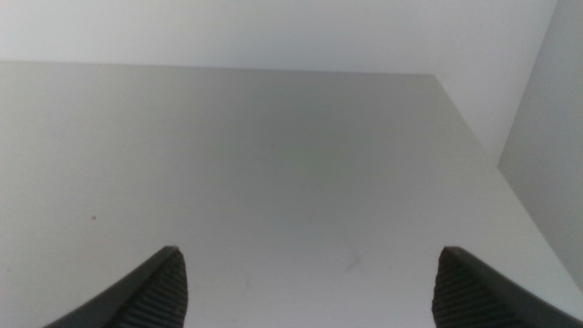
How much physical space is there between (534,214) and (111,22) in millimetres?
680

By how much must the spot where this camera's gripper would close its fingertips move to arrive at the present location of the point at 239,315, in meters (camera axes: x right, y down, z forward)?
(-0.038, 0.066, 0.151)

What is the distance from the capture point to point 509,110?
67.5 cm

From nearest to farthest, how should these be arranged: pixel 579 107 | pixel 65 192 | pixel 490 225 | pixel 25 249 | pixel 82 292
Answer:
pixel 82 292, pixel 25 249, pixel 490 225, pixel 65 192, pixel 579 107

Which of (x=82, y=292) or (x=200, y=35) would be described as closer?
(x=82, y=292)

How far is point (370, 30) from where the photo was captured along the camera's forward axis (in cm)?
59.8

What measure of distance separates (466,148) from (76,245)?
0.397 meters

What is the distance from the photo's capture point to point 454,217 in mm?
359

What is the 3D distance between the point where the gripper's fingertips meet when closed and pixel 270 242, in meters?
0.211

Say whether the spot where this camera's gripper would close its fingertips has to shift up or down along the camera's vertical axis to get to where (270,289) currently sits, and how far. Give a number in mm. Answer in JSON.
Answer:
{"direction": "down", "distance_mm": 54}

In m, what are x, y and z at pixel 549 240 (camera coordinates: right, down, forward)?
(0.366, 0.103, 0.573)

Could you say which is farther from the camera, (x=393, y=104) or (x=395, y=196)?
(x=393, y=104)

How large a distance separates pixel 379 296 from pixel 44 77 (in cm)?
55.4

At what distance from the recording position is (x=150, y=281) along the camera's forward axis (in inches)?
3.69

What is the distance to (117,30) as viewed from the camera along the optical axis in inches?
23.55

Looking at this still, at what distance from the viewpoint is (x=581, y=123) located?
0.508 metres

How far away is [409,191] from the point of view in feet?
1.272

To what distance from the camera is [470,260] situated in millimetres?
104

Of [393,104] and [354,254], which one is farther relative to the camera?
[393,104]

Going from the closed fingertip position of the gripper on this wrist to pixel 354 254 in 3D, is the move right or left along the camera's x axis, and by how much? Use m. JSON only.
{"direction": "right", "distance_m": 0.046}

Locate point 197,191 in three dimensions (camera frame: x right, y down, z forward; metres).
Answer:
(-0.081, 0.024, 0.379)

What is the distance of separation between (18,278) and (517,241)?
0.379m

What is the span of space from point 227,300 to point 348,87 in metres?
0.398

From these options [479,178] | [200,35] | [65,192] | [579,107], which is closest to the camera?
[65,192]

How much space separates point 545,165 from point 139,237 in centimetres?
55.0

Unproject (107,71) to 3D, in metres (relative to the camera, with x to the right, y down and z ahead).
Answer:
(-0.264, -0.141, 0.616)

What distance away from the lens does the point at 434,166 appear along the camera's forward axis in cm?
42.6
